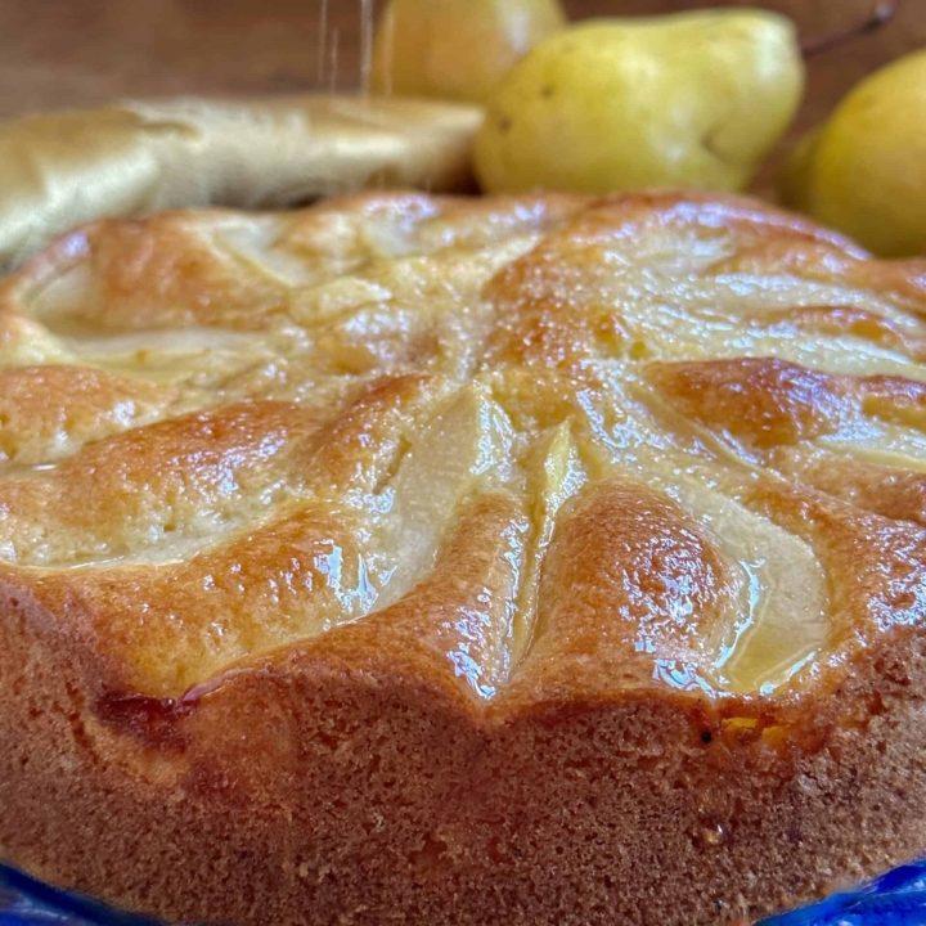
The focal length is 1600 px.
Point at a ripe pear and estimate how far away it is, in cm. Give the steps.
Pixel: (643, 104)
Edge pixels: (476, 140), (803, 71)
Apparent size = sqrt((803 - 476)**2 + (140 - 71)**2) = 334 px
True size ~ 9.0 cm
Distance = focal length * true size / apparent size = 1600 * 9.0 / 334 = 43.1 cm
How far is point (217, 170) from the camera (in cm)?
44.3
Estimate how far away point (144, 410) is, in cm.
31.8
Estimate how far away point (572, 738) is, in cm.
26.7
